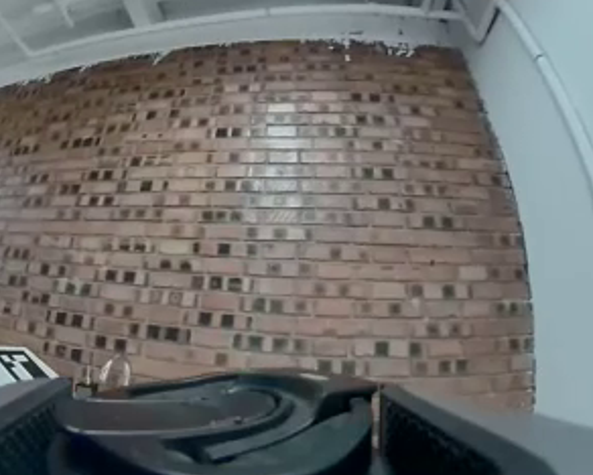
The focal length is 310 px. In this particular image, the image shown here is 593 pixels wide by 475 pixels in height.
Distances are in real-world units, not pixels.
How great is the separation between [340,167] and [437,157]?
0.377 metres

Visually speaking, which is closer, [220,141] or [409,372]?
[409,372]

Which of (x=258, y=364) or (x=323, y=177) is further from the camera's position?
(x=323, y=177)

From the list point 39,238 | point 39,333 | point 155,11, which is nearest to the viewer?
point 39,333

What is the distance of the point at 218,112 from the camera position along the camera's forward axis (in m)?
1.175

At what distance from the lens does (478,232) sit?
1044mm

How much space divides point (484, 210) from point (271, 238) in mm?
767

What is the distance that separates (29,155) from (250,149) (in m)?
1.102

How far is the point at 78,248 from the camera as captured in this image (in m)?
0.966

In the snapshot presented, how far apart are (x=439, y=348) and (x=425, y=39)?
4.498 feet

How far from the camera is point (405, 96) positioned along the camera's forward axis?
4.015ft

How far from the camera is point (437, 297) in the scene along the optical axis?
0.968 metres

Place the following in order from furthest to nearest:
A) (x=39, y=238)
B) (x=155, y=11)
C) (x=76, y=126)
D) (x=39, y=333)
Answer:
(x=155, y=11) → (x=76, y=126) → (x=39, y=238) → (x=39, y=333)

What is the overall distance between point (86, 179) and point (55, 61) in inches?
39.25

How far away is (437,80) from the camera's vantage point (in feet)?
4.155

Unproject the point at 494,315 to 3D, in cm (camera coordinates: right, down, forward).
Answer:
(65.7, 24.7, 95.6)

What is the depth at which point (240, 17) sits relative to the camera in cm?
120.9

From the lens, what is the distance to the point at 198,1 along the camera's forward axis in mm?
1474

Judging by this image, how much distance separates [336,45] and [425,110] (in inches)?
19.91

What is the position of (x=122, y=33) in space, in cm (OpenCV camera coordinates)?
(-81.9, -104.9, 122.3)

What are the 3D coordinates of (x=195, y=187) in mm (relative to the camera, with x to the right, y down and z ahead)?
(-356, -182, 1059)

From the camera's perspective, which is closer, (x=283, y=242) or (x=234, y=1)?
(x=283, y=242)

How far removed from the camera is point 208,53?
4.276 feet
